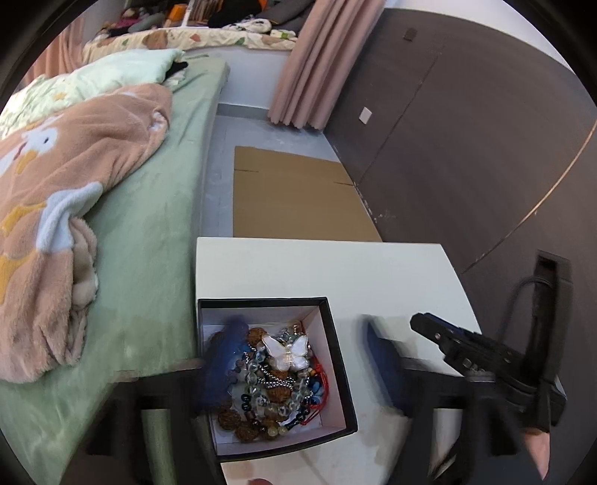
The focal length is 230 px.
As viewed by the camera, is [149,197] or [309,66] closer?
[149,197]

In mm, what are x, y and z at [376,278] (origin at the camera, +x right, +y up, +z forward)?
(104, -27, 301)

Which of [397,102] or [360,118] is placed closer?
[397,102]

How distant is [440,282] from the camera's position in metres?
0.344

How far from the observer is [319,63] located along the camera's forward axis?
1010 mm

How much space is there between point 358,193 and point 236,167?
0.674 meters

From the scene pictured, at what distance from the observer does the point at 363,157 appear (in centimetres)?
116.1

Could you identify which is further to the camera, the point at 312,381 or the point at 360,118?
the point at 360,118

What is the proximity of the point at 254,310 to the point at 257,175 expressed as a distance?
0.988 metres

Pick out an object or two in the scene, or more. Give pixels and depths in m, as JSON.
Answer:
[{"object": "butterfly brooch", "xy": [286, 351], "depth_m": 0.170}, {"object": "white table", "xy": [317, 269], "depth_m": 0.276}, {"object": "black jewelry box", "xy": [338, 358], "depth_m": 0.163}]

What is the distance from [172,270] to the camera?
21.6 cm

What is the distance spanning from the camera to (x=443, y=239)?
73.7 cm

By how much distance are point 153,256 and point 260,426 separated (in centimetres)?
19.8

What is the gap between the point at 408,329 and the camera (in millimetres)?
271

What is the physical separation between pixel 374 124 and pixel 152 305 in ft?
4.230

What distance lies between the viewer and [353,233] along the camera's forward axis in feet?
3.348

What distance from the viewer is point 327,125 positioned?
1.523 m

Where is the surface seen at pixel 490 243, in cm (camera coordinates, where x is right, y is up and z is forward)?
(61.3, 5.1, 54.9)
